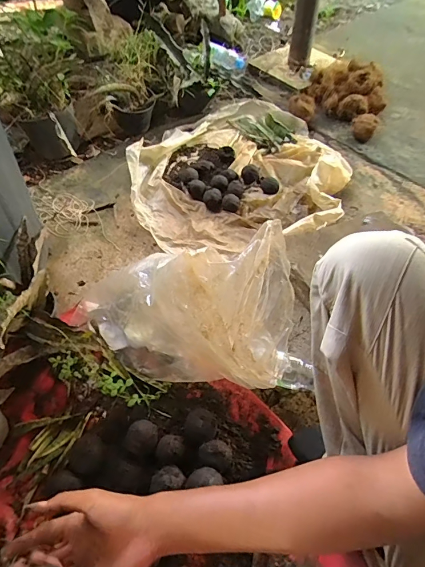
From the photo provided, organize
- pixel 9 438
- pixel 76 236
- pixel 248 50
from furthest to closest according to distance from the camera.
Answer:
pixel 248 50, pixel 76 236, pixel 9 438

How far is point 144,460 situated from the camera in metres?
0.626

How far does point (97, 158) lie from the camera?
122.0cm

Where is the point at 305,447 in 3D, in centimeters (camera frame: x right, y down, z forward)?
(15.1, 26.6, 61.0)

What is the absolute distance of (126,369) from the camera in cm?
75.7

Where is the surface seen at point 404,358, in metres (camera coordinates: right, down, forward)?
(0.180, 0.071, 0.353)

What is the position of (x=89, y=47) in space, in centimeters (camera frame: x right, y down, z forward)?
(-47.3, -90.5, 144.4)

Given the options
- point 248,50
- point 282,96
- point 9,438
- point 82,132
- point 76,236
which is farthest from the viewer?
point 248,50

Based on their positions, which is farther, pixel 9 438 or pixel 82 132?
pixel 82 132

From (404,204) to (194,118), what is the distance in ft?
2.590

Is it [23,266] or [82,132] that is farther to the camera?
[82,132]

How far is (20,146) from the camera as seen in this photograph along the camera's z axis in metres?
1.252

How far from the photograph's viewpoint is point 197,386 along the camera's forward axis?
0.750 metres

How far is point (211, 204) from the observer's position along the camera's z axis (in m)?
1.037

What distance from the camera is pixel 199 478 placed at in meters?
0.597

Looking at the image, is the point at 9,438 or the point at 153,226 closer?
the point at 9,438

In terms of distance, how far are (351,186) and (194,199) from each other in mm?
459

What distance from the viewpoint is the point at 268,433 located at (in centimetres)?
68.1

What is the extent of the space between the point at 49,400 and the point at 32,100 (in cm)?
88.0

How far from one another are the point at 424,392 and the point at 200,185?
0.846 meters

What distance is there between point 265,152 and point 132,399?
0.883 meters

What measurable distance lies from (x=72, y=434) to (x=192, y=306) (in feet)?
1.134

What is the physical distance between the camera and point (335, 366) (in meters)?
0.370
